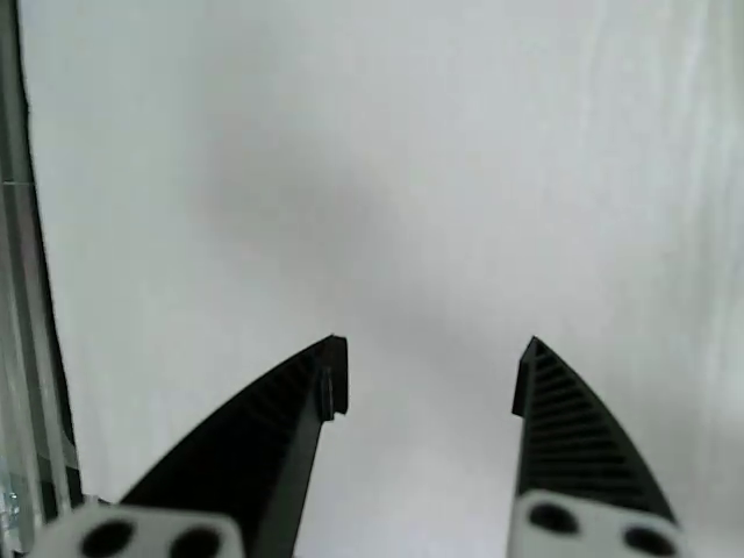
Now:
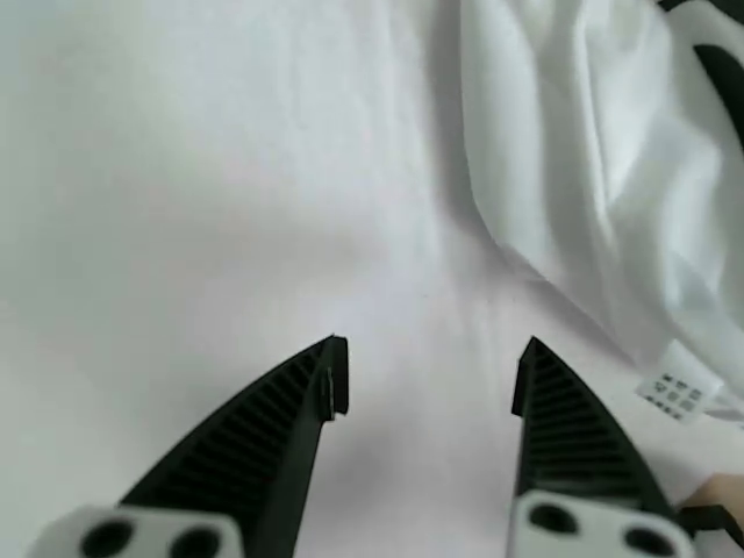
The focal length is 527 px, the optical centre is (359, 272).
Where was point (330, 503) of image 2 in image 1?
[508, 452]
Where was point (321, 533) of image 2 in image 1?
[490, 478]
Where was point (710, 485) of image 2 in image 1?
out of view
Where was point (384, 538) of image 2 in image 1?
hidden
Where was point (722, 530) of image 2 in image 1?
out of view
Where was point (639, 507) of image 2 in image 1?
on the gripper
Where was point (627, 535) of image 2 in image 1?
on the gripper
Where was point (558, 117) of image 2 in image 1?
out of view
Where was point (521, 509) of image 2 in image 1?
on the gripper
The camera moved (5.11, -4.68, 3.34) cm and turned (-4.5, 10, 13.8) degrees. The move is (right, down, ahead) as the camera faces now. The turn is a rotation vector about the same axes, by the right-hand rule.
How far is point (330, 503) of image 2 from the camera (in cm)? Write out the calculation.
Same point in image 1: (508, 452)
Lens distortion: small
Corrected for the turn = (508, 452) rotated by (4.5, -10, -13.8) degrees = (442, 374)
Parallax in y = 374 - 503 = -129 px
Pixels from centre = 374 - 272 = 102 px
Depth = (focal length * move down - pixels from centre * move ahead) / parallax = (527 * (-4.68) - 102 * 3.34) / (-129) = (-2466.36 - 340.68) / (-129) = -2807.04 / (-129) = 21.8 cm
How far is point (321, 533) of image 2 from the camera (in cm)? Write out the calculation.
Same point in image 1: (490, 478)
Lens distortion: small
Corrected for the turn = (490, 478) rotated by (4.5, -10, -13.8) degrees = (432, 402)
Parallax in y = 402 - 533 = -131 px
Pixels from centre = 402 - 272 = 130 px
Depth = (focal length * move down - pixels from centre * move ahead) / parallax = (527 * (-4.68) - 130 * 3.34) / (-131) = (-2466.36 - 434.2) / (-131) = -2900.56 / (-131) = 22.1 cm
